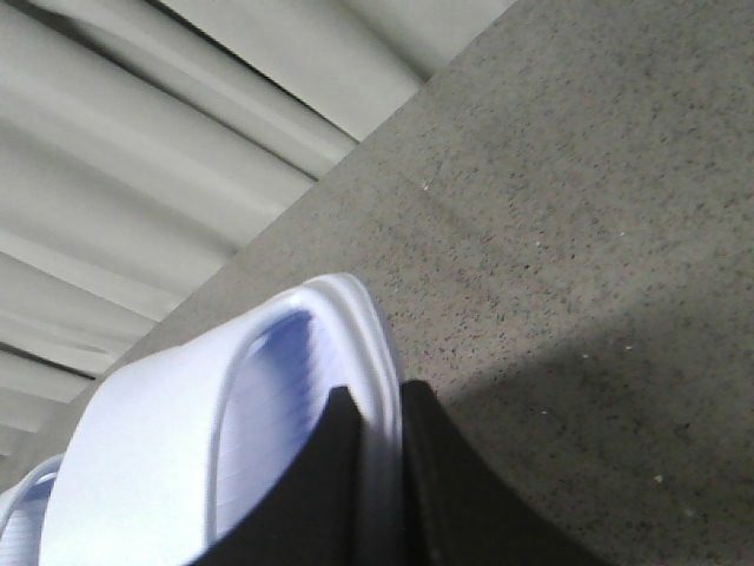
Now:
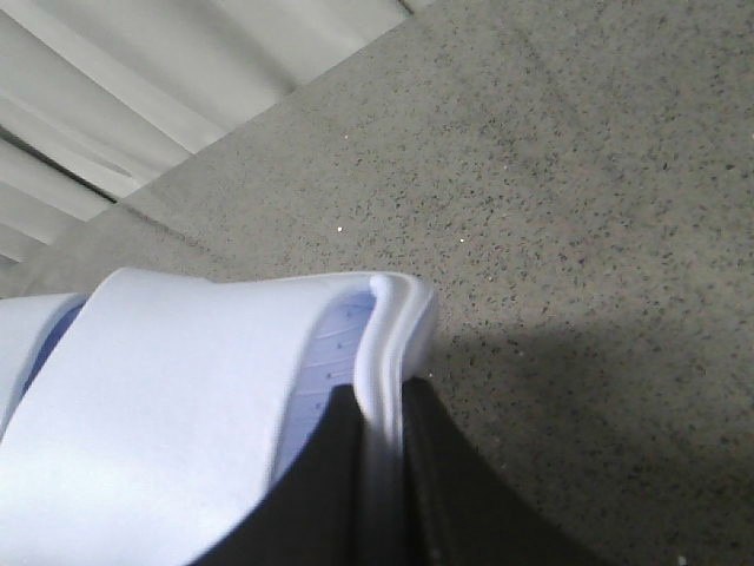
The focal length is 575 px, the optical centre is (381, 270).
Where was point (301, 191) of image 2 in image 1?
hidden
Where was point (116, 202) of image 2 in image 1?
[94, 378]
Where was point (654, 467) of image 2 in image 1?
[511, 486]
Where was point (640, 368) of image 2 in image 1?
[494, 418]
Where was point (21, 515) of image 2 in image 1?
out of view
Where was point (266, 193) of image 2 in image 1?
hidden
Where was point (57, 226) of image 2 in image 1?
[42, 414]
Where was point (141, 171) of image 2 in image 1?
[115, 346]
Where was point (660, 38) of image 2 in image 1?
[475, 181]
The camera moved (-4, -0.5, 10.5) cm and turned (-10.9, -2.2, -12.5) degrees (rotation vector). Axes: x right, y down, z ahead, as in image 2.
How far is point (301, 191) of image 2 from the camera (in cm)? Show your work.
Same point in image 1: hidden, so can't triangulate
Depth by eye ≈ 51.0 cm
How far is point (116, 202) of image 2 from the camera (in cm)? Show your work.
Same point in image 1: (94, 378)
Lens distortion: small
Corrected for the turn = (94, 378) rotated by (10.9, 2.2, 12.5) degrees = (119, 207)
Disparity in y = 207 − 202 = 5 px, too small to triangulate
Depth by eye ≈ 91.2 cm
